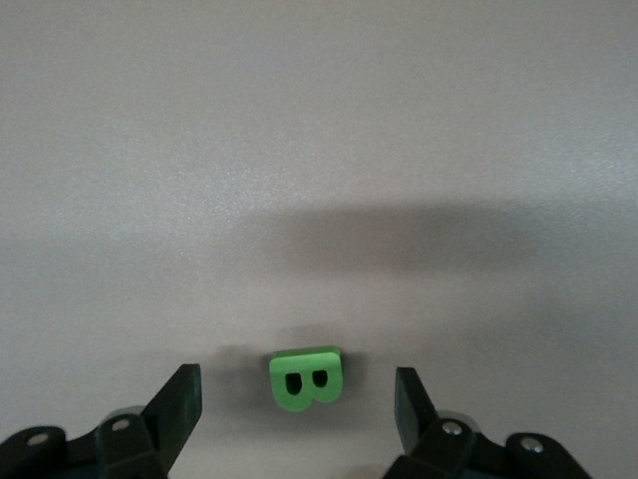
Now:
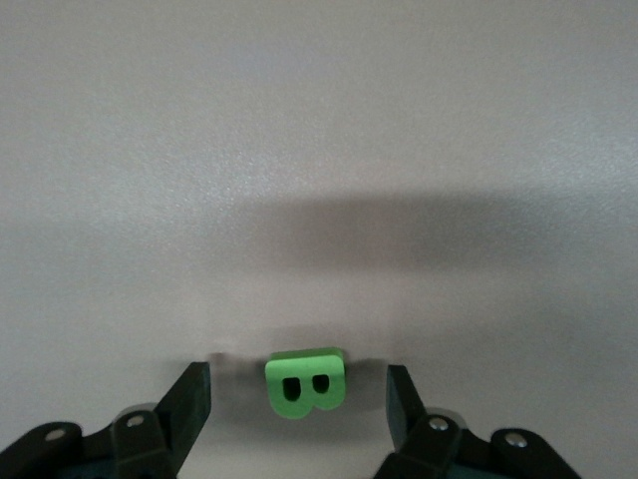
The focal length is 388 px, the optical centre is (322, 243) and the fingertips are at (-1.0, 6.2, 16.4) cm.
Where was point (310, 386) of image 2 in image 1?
[310, 381]
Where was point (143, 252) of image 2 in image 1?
[157, 261]
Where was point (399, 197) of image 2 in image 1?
[388, 208]
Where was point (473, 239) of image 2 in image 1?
[456, 245]
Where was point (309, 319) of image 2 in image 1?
[309, 320]
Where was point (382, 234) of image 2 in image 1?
[374, 241]
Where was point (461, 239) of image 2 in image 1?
[445, 245]
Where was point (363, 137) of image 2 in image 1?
[355, 155]
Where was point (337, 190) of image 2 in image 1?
[332, 202]
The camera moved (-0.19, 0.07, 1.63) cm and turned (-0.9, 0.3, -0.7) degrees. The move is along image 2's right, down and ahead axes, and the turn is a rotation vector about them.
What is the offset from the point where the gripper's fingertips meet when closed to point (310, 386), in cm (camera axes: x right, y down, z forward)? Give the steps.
Match in image 1: (310, 381)
Lens distortion: small
With the camera's turn undone = (310, 381) rotated by (0.9, -0.3, 0.7) degrees = (306, 374)
Disparity in y = 374 - 386 = -12 px
Pixels from centre = 374 - 243 = 131 px
Depth = (focal length * move down - pixels from centre * move ahead) / disparity = (388 * 0.07 - 131 * 1.63) / (-12) = (27.16 - 213.53) / (-12) = -186.37 / (-12) = 15.5 cm
Right of the camera = (x - centre x) * depth / focal length = (310 - 322) * 15.5 / 388 = -0.5 cm
Down from the camera = (y - centre y) * depth / focal length = (386 - 243) * 15.5 / 388 = 5.7 cm
Offset = (right, down, depth) - fingertips = (-0.5, 5.7, 15.5) - (-1.0, 6.2, 16.4) = (0.5, -0.5, -0.9) cm
Is that point where the fingertips would close? yes
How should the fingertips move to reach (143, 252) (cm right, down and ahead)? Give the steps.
Match in image 1: (157, 261)
Lens distortion: small
With the camera's turn undone = (157, 261) rotated by (0.9, -0.3, 0.7) degrees = (155, 253)
Disparity in x = 155 - 143 = 12 px
Pixels from centre = 155 - 322 = -167 px
Depth = (focal length * move right - pixels from centre * move ahead) / disparity = (388 * (-0.19) - (-167) * 1.63) / 12 = (-73.72 - (-272.21)) / 12 = 198.49 / 12 = 16.5 cm
Right of the camera = (x - centre x) * depth / focal length = (143 - 322) * 16.5 / 388 = -7.6 cm
Down from the camera = (y - centre y) * depth / focal length = (252 - 243) * 16.5 / 388 = 0.4 cm
Offset = (right, down, depth) - fingertips = (-7.6, 0.4, 16.5) - (-1.0, 6.2, 16.4) = (-6.6, -5.8, 0.1) cm
Is that point where the fingertips would close? no
